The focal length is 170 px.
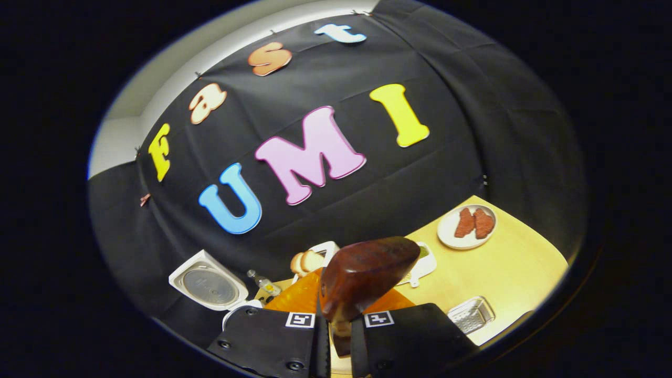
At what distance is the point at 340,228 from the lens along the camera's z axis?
68.0 cm

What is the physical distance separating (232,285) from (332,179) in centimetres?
56.2

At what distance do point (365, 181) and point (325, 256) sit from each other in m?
0.347

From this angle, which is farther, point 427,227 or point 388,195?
point 388,195

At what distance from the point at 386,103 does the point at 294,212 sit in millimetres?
627

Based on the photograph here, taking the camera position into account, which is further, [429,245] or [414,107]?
[414,107]

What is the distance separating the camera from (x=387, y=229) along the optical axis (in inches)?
26.94

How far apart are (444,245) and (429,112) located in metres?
0.610

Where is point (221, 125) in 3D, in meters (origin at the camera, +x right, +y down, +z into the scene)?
(-0.503, -0.337, 0.553)

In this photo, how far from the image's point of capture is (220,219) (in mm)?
644

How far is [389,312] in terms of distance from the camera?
63 mm

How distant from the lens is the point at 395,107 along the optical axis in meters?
0.571

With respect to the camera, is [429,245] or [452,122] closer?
[429,245]

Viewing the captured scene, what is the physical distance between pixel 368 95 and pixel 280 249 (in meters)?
0.836

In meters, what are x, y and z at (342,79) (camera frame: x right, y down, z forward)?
(0.023, -0.535, 0.542)

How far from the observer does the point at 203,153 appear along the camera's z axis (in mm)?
571

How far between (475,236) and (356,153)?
531 mm

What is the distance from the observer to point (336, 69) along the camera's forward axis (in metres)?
0.529

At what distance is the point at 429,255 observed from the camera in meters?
0.416

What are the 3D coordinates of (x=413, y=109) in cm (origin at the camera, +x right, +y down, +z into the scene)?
(32.6, -39.8, 57.2)

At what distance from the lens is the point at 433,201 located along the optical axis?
0.661 m
